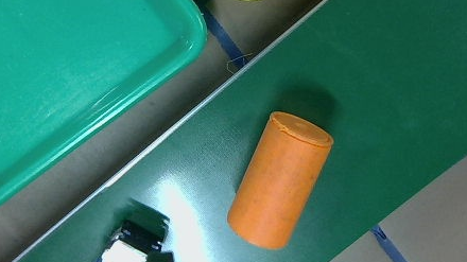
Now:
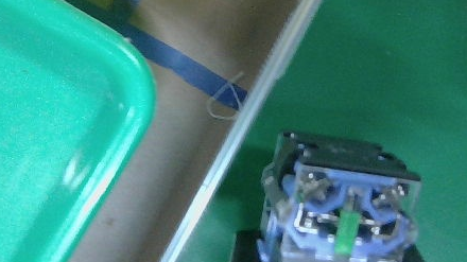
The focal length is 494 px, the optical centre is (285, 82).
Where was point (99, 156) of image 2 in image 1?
[164, 65]
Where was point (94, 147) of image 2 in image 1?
[163, 60]
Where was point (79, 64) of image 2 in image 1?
[172, 15]
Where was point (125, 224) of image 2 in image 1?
[159, 108]
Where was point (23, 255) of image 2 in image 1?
[103, 101]
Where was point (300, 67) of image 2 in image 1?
[275, 57]
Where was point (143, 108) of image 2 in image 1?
[196, 50]
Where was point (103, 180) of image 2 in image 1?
[161, 77]
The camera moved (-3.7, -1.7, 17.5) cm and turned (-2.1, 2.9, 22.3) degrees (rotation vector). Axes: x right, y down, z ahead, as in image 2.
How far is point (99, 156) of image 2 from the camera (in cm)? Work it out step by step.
Match in image 1: (164, 65)
Lens distortion: small
Without the rotation = (164, 65) rotated by (2.1, -2.9, -22.3) degrees = (137, 100)
Shift in y = 100 - 156 = -56 px
Pixels from centre = 100 - 82 = 18 px
Depth = (focal length · move down - pixels from centre · move ahead) / shift = (494 · (-1.7) - 18 · 17.5) / (-56) = (-839.8 - 315) / (-56) = -1154.8 / (-56) = 20.6 cm
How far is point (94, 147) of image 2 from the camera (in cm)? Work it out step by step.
Match in image 1: (163, 60)
Lens distortion: small
Without the rotation = (163, 60) rotated by (2.1, -2.9, -22.3) degrees = (134, 95)
Shift in y = 95 - 147 = -52 px
Pixels from centre = 95 - 82 = 13 px
Depth = (focal length · move down - pixels from centre · move ahead) / shift = (494 · (-1.7) - 13 · 17.5) / (-52) = (-839.8 - 227.5) / (-52) = -1067.3 / (-52) = 20.5 cm
